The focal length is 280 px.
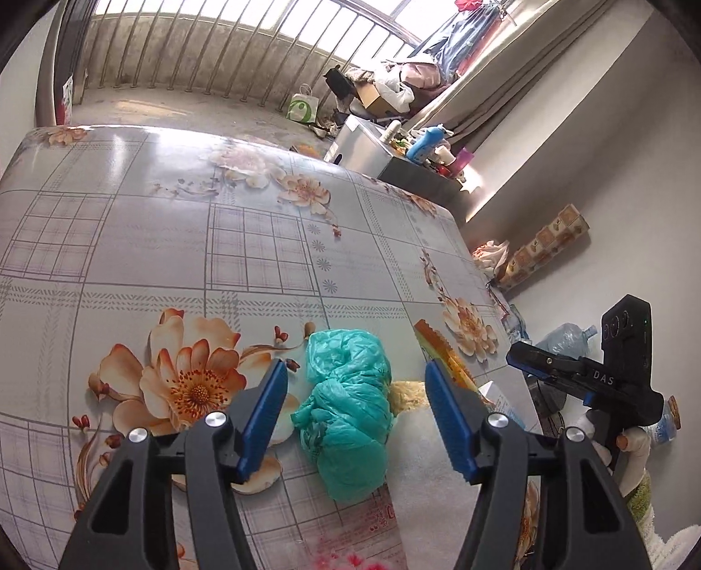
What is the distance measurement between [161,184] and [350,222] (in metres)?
0.22

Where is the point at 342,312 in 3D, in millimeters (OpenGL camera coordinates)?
(-7, -24, -243)

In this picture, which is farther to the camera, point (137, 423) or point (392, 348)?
point (392, 348)

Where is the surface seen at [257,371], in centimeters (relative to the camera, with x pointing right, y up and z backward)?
(-6.1, -5.6, -17.2)

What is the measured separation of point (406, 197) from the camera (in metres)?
0.47

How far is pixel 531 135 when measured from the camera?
1027mm

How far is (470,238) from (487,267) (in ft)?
0.67

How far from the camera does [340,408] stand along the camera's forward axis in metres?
0.13

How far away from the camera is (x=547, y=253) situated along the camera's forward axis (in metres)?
1.34

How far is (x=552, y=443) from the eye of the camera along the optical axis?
59 mm

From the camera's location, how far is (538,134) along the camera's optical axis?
0.99 m

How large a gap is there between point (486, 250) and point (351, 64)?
5.550 ft

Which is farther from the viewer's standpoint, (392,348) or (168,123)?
(168,123)

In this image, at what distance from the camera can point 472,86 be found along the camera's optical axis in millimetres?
1039

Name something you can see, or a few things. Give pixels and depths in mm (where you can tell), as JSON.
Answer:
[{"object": "flowered tablecloth", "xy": [171, 246], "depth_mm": 189}, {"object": "low cabinet", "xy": [398, 164], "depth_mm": 965}, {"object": "crumpled teal plastic bag", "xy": [348, 410], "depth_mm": 128}, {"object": "large water bottle", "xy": [567, 337]}]

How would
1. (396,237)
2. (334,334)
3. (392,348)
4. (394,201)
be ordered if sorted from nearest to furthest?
1. (334,334)
2. (392,348)
3. (396,237)
4. (394,201)

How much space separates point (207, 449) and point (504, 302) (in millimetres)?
1660

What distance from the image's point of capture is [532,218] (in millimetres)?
1477
